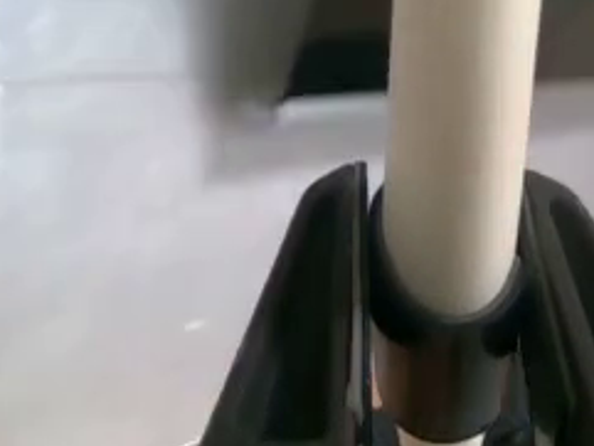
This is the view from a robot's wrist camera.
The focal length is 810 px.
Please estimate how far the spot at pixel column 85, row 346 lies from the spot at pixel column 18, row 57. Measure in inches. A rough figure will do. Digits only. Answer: 11
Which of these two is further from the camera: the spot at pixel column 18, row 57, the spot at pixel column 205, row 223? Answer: spot at pixel column 205, row 223
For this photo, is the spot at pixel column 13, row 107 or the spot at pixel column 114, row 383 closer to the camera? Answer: spot at pixel column 13, row 107
